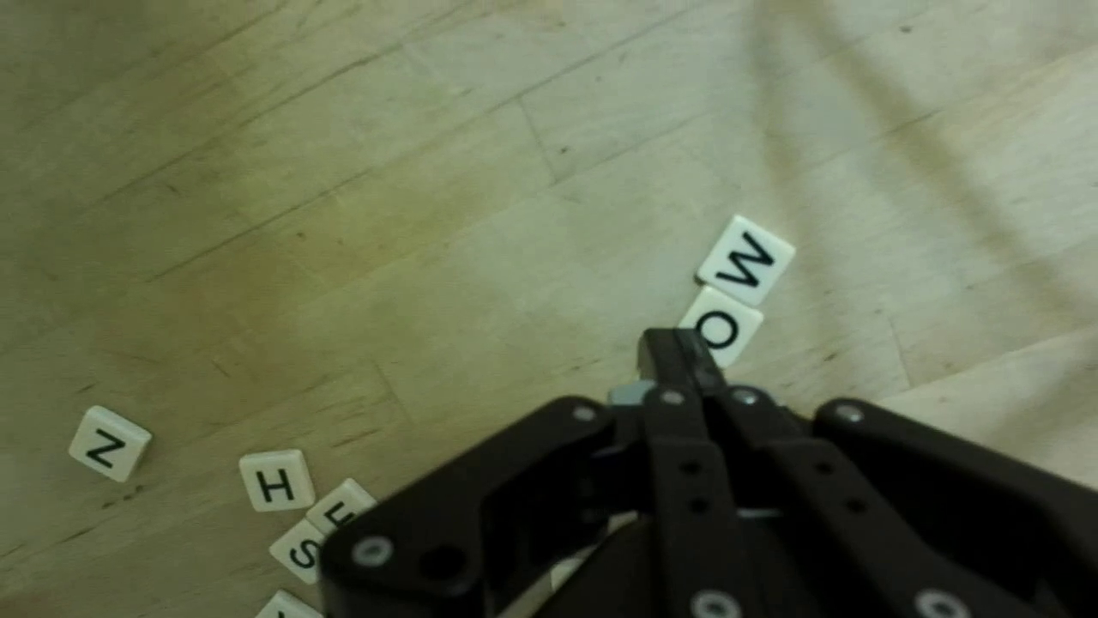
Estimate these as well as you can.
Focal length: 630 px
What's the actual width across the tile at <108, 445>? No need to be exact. About 0.02m.
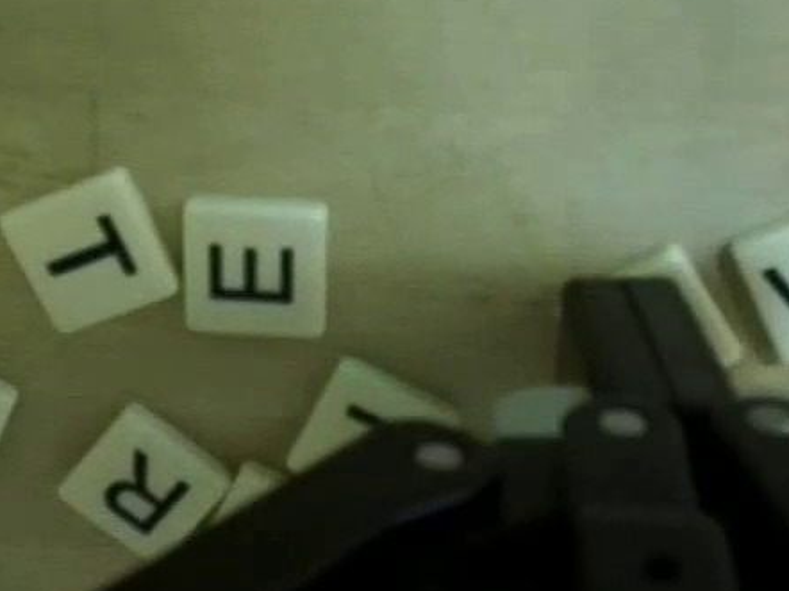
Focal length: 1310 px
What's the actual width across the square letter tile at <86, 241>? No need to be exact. About 0.02m.
